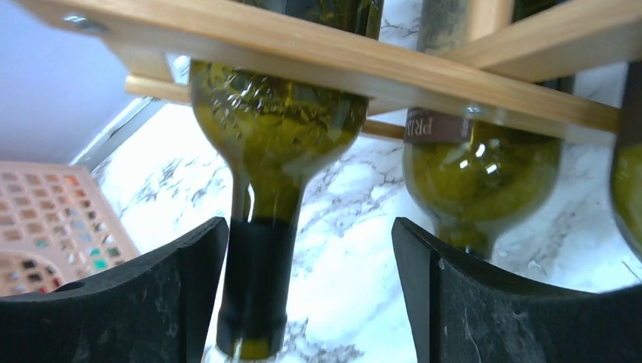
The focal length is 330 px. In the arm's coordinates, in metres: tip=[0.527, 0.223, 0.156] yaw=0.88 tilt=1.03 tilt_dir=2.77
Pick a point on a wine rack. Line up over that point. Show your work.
Wine rack: at (582, 35)
Going straight down, the gripper lands at: (311, 225)
Offset right in the image ≈ 0.092 m
Offset up in the image ≈ 0.042 m
Image right, in the arm's axes = (cos(yaw), sin(yaw)) = (cos(0.88), sin(0.88)) = (0.637, 0.771)
Image up, in the arm's axes = (-sin(yaw), cos(yaw)) = (-0.771, 0.637)
Move = offset right · image right + offset up · image up = 0.092 · (0.637, 0.771) + 0.042 · (-0.771, 0.637) = (0.026, 0.098) m
Goal = tip + move = (0.527, 0.223) + (0.026, 0.098) = (0.553, 0.321) m
Distance to move = √(0.026² + 0.098²) = 0.101 m
Lined up before moving (within 0.02 m)? 0.101 ≥ 0.02, so no
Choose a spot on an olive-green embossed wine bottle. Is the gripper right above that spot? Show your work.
Olive-green embossed wine bottle: at (279, 124)
Going straight down, the gripper lands at: (311, 225)
Offset right in the image ≈ 0.010 m (measured parallel to the ground, though from here the point appears left of the landing spot)
Offset up in the image ≈ 0.037 m
Image right, in the arm's axes = (cos(yaw), sin(yaw)) = (cos(0.88), sin(0.88)) = (0.637, 0.771)
Image up, in the arm's axes = (-sin(yaw), cos(yaw)) = (-0.771, 0.637)
Move = offset right · image right + offset up · image up = 0.010 · (0.637, 0.771) + 0.037 · (-0.771, 0.637) = (-0.022, 0.031) m
Goal = tip + move = (0.527, 0.223) + (-0.022, 0.031) = (0.505, 0.254) m
Distance to move = √((-0.022)² + 0.031²) = 0.038 m
Lined up (within 0.02 m)? 0.038 ≥ 0.02, so no
